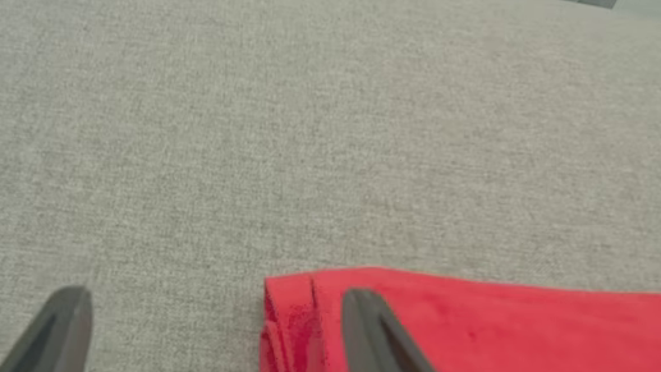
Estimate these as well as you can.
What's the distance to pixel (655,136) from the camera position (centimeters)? 29.3 cm.
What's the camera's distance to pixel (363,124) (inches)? 10.0 in.
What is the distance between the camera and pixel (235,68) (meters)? 0.271 m.
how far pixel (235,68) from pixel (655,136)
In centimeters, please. 17.6 cm.
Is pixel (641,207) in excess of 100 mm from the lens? Yes.
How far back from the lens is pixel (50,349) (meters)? 0.080 m.
